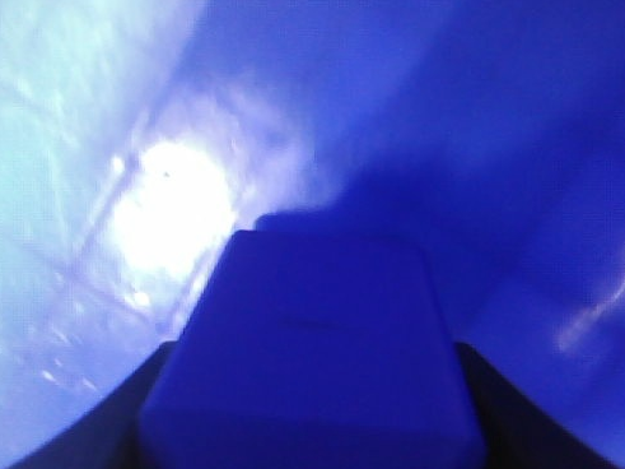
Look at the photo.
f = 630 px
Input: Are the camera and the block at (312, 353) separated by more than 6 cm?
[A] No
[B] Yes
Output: [B]
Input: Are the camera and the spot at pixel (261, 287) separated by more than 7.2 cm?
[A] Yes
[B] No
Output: [A]
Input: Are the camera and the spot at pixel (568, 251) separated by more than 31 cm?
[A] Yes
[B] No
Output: [B]
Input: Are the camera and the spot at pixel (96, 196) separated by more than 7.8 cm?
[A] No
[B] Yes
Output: [B]
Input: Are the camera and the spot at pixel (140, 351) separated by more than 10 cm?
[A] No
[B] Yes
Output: [B]
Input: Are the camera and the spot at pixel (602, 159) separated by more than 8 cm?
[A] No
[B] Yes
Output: [B]
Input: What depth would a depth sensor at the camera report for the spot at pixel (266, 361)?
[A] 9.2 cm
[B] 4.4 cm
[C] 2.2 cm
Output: [A]
